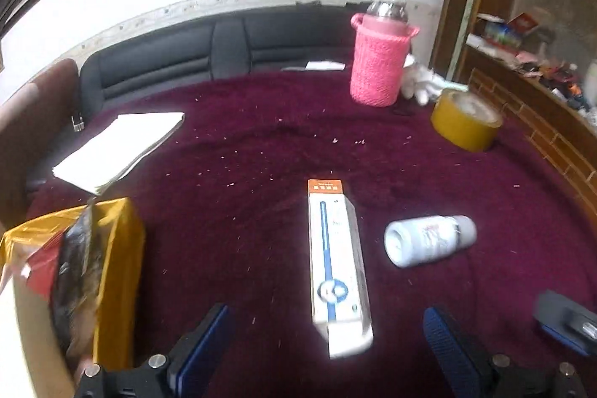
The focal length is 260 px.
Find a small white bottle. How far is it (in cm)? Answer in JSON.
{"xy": [428, 240], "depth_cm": 17.9}
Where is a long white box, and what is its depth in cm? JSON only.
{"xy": [335, 262], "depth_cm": 17.7}
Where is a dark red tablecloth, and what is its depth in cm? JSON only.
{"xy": [254, 160], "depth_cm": 26.4}
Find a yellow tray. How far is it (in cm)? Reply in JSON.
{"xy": [119, 253], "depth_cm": 14.8}
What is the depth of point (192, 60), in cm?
89.4
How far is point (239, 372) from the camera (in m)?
0.14
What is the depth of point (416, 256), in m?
0.18
